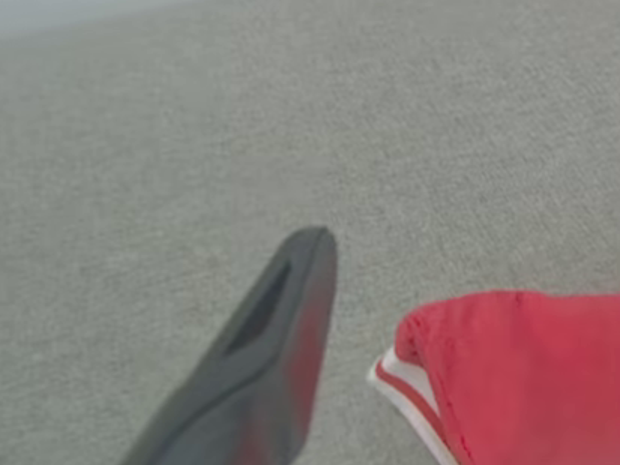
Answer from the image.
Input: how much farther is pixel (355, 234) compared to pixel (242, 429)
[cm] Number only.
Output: 20.5
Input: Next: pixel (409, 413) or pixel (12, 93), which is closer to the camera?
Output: pixel (409, 413)
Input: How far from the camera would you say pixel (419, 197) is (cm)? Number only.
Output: 29.2
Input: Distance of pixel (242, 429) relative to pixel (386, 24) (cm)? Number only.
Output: 33.8
